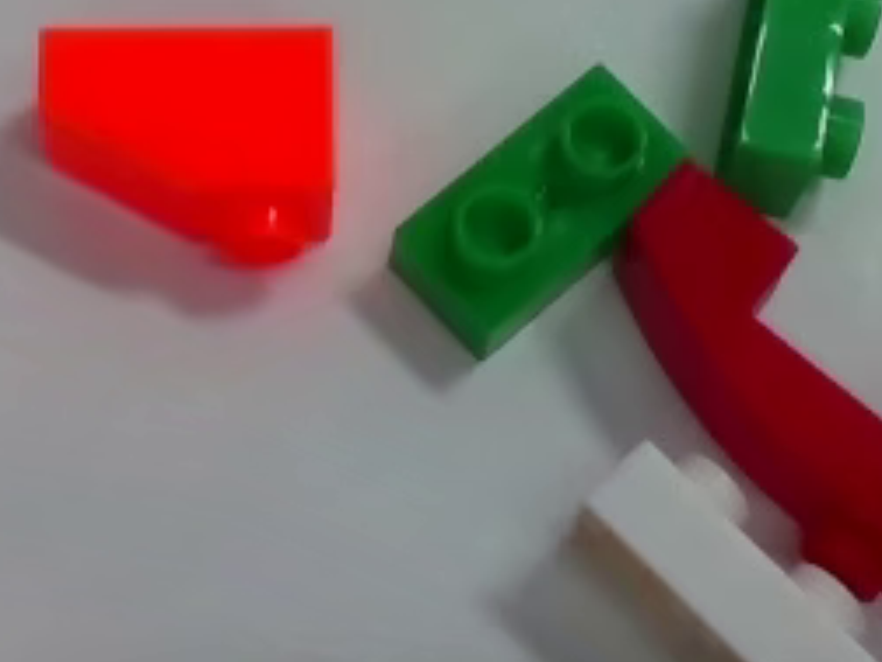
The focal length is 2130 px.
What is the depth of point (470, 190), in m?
0.23
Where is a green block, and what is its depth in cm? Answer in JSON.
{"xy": [502, 243], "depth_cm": 22.5}
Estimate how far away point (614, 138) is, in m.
0.23
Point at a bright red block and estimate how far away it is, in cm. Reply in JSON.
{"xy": [201, 124], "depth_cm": 22.3}
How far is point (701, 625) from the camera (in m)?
0.21
